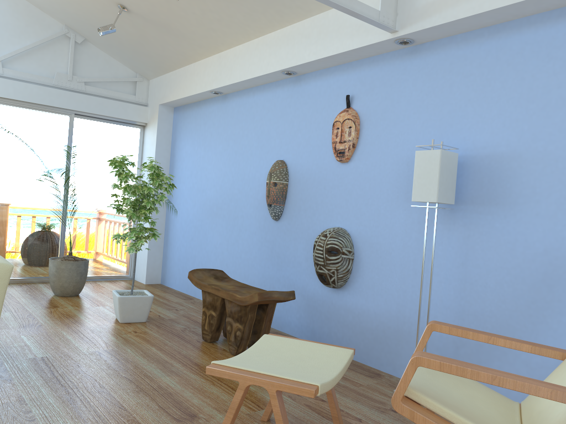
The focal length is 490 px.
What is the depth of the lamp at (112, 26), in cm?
472.6
